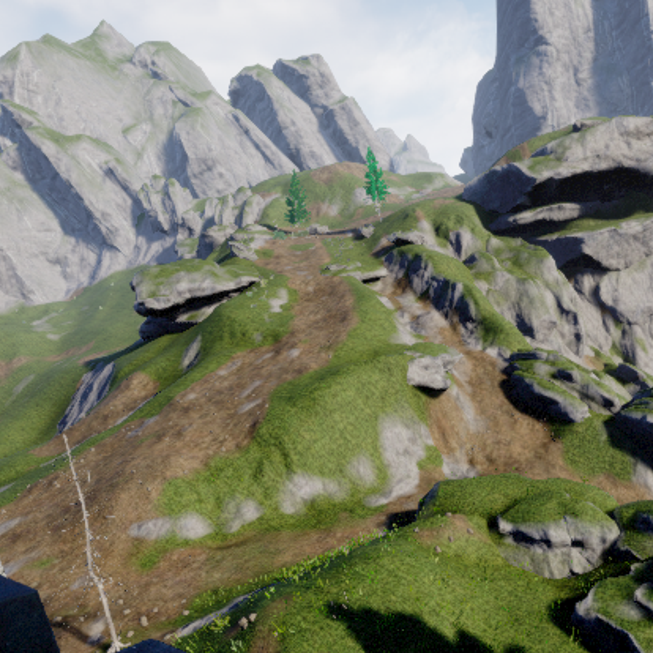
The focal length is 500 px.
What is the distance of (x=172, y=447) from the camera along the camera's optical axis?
33.0 meters

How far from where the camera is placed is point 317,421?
32.6m

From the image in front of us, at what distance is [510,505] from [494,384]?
58.1 feet

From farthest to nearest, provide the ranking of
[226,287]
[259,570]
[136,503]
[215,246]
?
[215,246]
[226,287]
[136,503]
[259,570]

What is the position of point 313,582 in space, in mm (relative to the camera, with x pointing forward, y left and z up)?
(18858, 483, -9799)

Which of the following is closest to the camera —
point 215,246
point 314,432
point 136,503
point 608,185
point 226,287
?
point 136,503

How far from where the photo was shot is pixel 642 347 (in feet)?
194

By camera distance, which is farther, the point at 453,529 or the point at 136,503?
the point at 136,503

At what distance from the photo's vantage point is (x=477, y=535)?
72.4 feet

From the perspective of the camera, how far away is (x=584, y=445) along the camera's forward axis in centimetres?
3323

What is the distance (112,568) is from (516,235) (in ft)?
204

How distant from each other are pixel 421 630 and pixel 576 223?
63390 millimetres

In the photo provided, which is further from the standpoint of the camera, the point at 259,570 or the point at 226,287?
the point at 226,287

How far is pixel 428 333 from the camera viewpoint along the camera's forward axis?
46.8 m

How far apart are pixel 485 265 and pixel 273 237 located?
31.5 m

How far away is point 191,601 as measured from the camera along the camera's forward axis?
74.1ft

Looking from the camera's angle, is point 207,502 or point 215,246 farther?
point 215,246

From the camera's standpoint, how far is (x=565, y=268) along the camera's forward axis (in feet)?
214

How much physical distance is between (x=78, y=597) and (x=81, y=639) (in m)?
3.17

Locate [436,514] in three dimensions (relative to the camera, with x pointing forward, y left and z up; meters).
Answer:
(24.19, -5.49, -9.44)

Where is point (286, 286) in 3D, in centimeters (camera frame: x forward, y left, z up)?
(5614, 414, 423)

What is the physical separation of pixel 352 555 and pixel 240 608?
4735mm

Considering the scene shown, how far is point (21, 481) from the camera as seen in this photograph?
122ft
